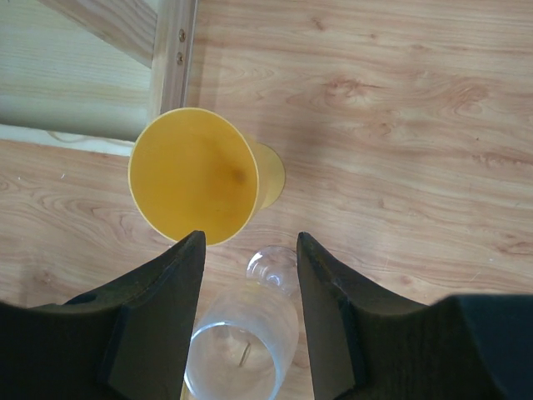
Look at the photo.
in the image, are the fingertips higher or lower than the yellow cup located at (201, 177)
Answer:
In the image, the fingertips appear lower than the yellow cup located at (201, 177).
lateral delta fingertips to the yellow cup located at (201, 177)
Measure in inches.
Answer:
1.8 in to the left, more or less.
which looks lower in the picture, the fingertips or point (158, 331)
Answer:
Point (158, 331) is lower in the picture.
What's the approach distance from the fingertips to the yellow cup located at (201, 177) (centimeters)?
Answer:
That'd be 10.2 cm.
